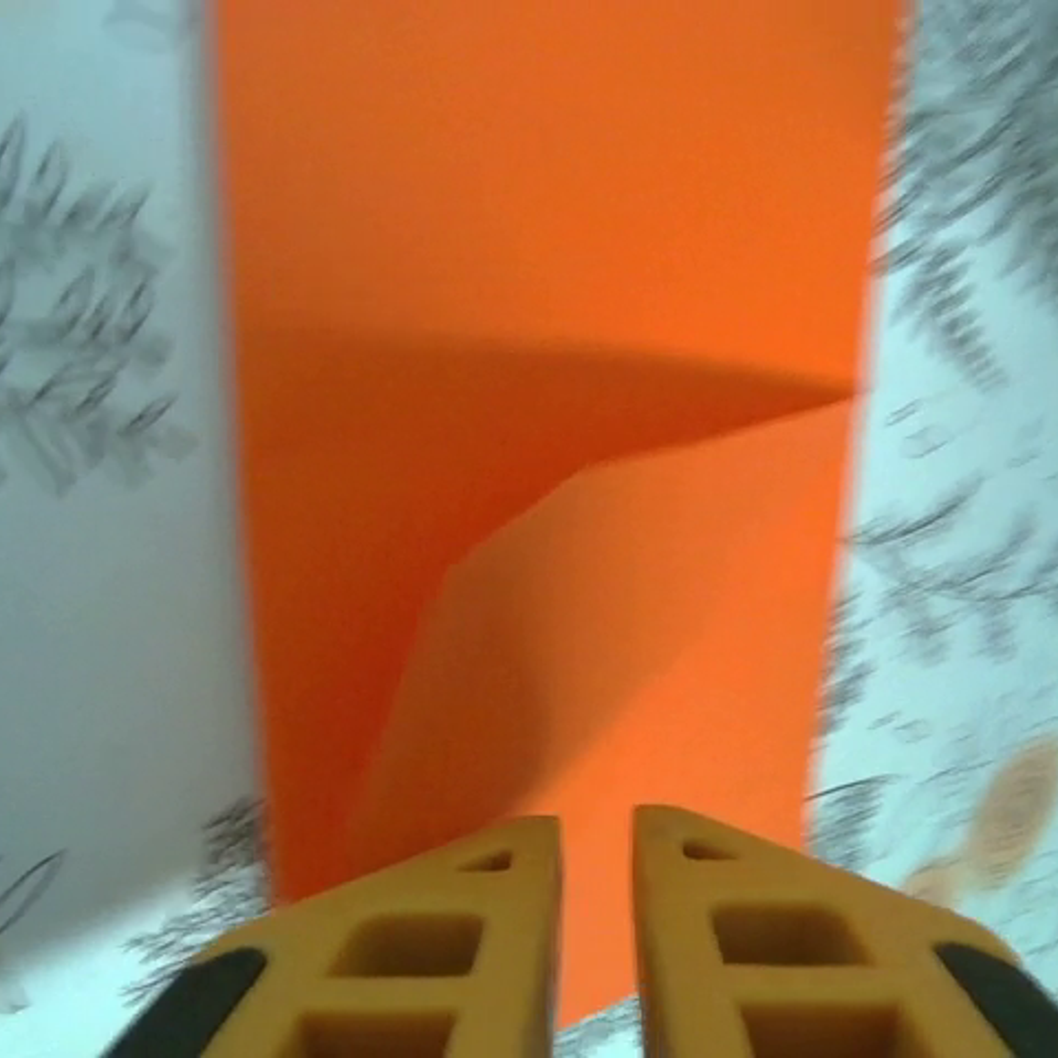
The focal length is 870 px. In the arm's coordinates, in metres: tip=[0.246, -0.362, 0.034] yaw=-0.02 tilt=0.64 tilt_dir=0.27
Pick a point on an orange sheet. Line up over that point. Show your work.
Orange sheet: pixel (552, 241)
Spot straight below the gripper: (483, 755)
Error right in the picture ~ 0.013 m
Error up in the picture ~ 0.064 m
Picture right, in the arm's axes = (cos(yaw), sin(yaw)) = (cos(-0.02), sin(-0.02)) = (1.000, -0.020)
Picture up, in the arm's axes = (-sin(yaw), cos(yaw)) = (0.020, 1.000)
Move = error right * picture right + error up * picture up = 0.013 * (1.000, -0.020) + 0.064 * (0.020, 1.000) = (0.014, 0.064) m
Goal = tip + move = (0.246, -0.362) + (0.014, 0.064) = (0.260, -0.298) m
Length of the move = sqrt(0.014**2 + 0.064**2) = 0.066 m
Lined up before moving (within 0.02 m)? 0.066 >= 0.02, so no
